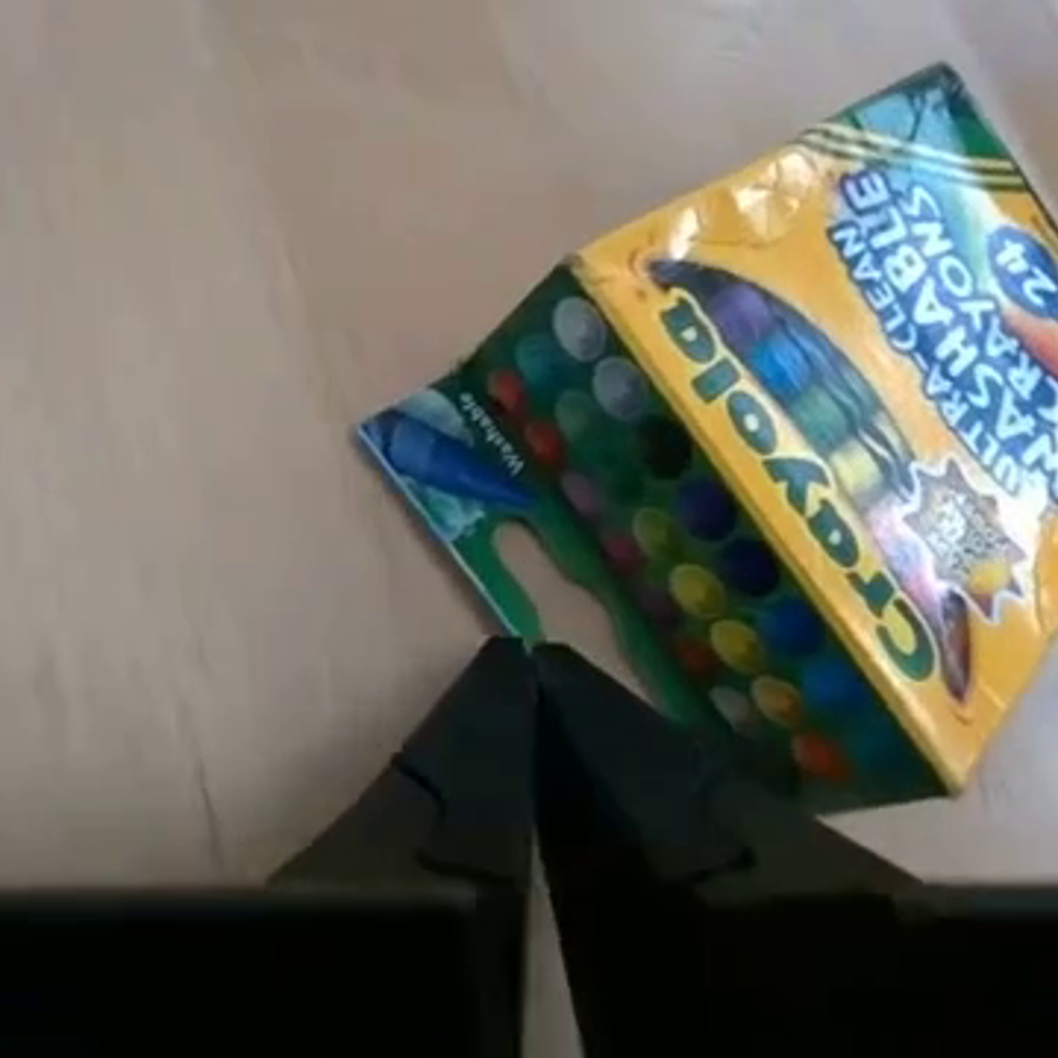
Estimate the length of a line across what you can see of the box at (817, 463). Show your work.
Physical size ≈ 6.1 cm
Edges: (632, 225), (1008, 707)
Size in the image = √((1008 − 632)² + (707 − 225)²) = 611 px
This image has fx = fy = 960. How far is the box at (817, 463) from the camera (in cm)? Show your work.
Depth = focal length × physical size / size in the image = 960 × 6.1 / 611 = 9.6 cm
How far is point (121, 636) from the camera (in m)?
0.086
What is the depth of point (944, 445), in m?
0.103
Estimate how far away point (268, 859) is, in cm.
8.6
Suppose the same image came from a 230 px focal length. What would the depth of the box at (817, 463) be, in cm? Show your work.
Depth = focal length × physical size / size in the image = 230 × 6.1 / 611 = 2.3 cm
